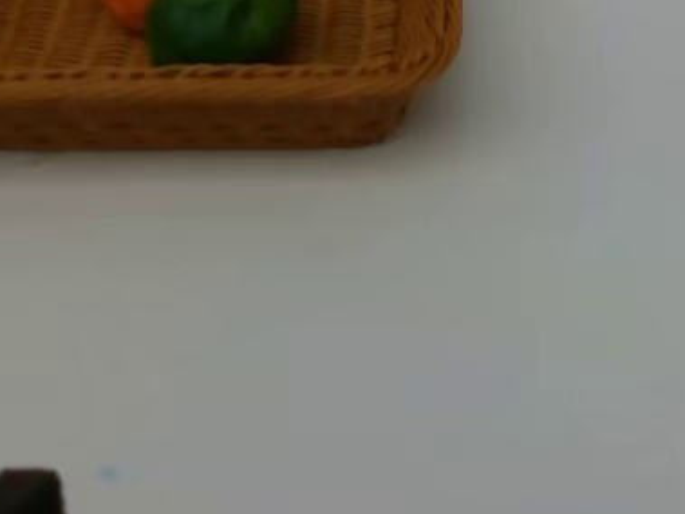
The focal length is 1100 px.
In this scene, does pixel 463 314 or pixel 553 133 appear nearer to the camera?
pixel 463 314

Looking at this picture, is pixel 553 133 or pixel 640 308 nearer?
pixel 640 308

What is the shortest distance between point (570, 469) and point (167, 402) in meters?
0.165

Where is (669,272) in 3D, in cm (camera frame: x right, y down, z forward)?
(14.5, 0.7, 48.3)

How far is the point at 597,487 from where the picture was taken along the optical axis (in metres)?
0.416

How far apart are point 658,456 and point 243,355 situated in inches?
6.89

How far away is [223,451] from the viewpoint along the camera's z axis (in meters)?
0.440

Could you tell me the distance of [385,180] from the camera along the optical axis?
536 mm

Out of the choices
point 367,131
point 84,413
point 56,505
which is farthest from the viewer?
point 367,131

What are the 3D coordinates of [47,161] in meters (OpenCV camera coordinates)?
(-0.147, -0.048, 0.563)

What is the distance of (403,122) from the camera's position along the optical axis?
0.563 metres

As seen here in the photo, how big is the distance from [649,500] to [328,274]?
17.2 cm

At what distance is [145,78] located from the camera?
0.501 meters

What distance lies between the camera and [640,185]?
1.707 ft

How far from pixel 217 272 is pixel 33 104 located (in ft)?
0.367

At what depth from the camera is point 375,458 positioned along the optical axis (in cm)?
43.2

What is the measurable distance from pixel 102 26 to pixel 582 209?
0.292m

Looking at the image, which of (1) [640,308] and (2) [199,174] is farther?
(2) [199,174]

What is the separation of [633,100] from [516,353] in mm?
177

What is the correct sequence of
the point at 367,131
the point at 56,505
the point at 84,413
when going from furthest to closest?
the point at 367,131
the point at 84,413
the point at 56,505

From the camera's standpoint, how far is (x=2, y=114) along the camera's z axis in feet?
1.741

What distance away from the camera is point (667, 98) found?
1.838ft

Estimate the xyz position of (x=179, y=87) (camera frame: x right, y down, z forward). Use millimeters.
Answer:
(-72, -75, 495)
